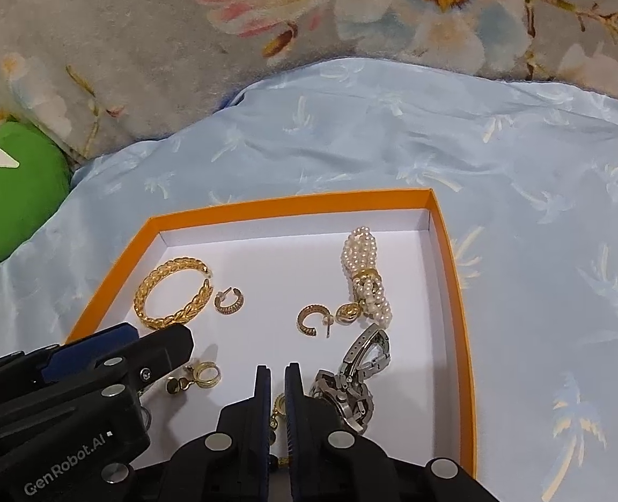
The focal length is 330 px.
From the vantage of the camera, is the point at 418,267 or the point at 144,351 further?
the point at 418,267

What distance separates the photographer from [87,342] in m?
0.12

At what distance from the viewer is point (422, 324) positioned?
0.15m

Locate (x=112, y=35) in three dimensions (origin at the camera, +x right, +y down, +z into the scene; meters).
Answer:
(-0.236, -0.290, 0.304)

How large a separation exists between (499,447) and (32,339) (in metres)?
0.33

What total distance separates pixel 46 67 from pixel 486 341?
1.943ft

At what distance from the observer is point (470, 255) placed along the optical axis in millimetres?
182

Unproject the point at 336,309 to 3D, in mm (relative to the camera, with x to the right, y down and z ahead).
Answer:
(15, 30, 173)

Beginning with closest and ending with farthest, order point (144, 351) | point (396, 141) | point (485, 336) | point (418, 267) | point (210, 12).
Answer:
point (144, 351), point (485, 336), point (418, 267), point (396, 141), point (210, 12)

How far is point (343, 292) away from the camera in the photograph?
18.2 cm

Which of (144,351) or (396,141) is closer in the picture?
(144,351)

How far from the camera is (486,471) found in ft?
0.31

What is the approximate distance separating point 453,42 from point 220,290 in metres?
0.35

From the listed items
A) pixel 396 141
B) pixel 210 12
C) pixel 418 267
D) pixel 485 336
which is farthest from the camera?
pixel 210 12

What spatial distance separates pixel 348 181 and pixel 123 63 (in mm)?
343

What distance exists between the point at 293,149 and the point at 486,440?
26.9 cm

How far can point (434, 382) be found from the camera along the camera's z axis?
0.13 metres

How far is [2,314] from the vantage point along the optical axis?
243 mm

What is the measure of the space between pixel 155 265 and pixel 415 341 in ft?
0.63

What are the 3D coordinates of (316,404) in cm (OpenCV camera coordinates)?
(0.3, 4.4, 8.9)

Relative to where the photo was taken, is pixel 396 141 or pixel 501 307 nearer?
pixel 501 307

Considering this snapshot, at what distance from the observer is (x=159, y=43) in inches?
12.83

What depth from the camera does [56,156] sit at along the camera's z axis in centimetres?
43.5
